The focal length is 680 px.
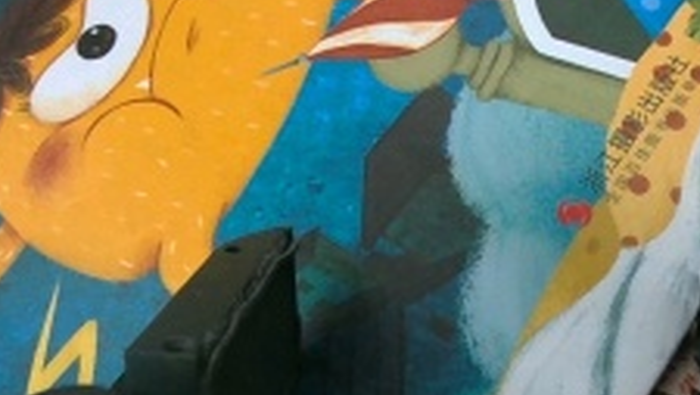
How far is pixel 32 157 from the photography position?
0.142 metres

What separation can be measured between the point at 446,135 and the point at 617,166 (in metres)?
0.028

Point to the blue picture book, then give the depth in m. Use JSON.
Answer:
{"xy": [250, 91], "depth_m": 0.132}

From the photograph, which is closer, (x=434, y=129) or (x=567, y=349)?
(x=567, y=349)

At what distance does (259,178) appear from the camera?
0.396 feet

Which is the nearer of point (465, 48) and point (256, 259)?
point (256, 259)

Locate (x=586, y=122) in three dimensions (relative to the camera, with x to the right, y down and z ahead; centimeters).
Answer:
(3.8, -1.2, 10.4)

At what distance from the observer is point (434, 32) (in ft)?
0.409

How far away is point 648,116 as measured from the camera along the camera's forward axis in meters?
0.101

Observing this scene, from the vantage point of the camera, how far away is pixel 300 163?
0.391 ft

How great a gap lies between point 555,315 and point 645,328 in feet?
0.041

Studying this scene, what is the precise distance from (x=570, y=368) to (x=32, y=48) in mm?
134

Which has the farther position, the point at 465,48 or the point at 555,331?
the point at 465,48

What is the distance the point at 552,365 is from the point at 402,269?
2.6 centimetres

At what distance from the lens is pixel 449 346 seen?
9.6 centimetres

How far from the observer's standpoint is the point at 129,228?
12.5 centimetres

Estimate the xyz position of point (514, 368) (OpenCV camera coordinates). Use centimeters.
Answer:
(2.3, 2.4, 9.2)

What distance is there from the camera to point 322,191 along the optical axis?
11.5 centimetres
